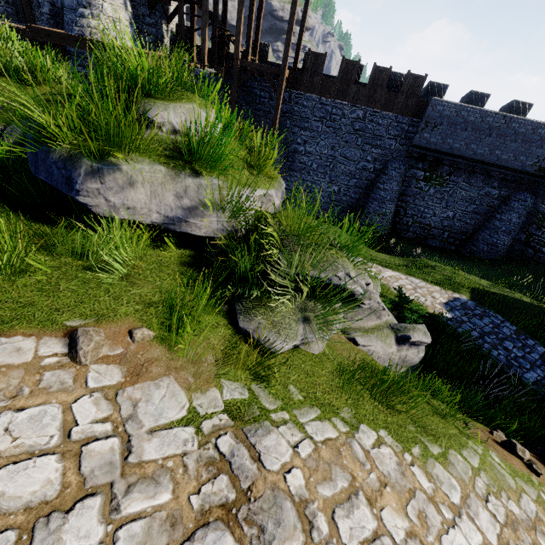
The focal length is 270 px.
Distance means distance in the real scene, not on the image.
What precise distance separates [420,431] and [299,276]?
7.90 ft

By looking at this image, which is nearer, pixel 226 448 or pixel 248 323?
pixel 226 448

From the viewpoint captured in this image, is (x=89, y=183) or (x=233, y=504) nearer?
(x=233, y=504)

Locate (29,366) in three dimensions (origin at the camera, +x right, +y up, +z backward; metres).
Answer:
(-1.85, -0.72, -2.07)

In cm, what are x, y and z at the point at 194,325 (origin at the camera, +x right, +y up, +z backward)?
(-87, -59, -303)

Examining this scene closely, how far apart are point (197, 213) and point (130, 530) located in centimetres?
306

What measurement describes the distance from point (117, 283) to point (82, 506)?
77.1 inches

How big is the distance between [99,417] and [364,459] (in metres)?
2.28

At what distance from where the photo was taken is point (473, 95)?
61.8 ft

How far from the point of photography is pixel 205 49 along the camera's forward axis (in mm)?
16984

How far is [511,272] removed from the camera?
53.5ft

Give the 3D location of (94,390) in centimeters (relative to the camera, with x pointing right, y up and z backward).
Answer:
(-140, -92, -214)

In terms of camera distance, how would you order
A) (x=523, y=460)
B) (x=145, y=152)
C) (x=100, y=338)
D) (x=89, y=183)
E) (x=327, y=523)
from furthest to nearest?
(x=523, y=460)
(x=145, y=152)
(x=89, y=183)
(x=100, y=338)
(x=327, y=523)

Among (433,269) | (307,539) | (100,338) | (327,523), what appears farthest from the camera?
(433,269)

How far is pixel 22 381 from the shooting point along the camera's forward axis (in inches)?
78.2

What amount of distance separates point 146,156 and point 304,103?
17.9 m

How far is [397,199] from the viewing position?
1945 cm

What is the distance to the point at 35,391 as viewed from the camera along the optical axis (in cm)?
197

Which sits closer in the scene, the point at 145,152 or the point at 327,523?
the point at 327,523

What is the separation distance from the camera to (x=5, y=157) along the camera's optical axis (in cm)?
384

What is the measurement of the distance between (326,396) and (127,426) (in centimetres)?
211

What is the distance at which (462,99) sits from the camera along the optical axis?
19578mm

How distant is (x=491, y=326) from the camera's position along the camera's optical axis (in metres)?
10.1
